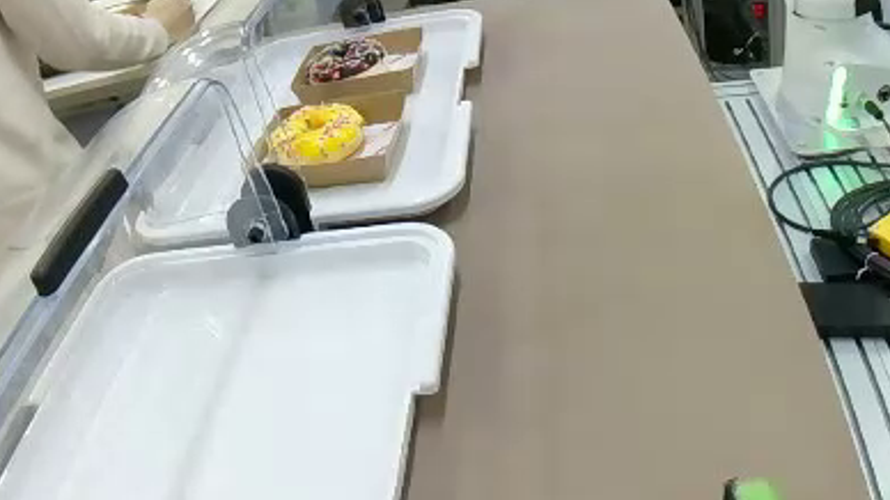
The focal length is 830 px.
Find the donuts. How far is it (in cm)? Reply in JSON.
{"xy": [313, 131], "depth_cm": 79.4}
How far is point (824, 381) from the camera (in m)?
0.465
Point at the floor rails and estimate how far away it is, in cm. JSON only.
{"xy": [884, 418], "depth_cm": 59.8}
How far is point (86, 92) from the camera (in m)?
1.314
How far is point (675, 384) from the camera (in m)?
0.493
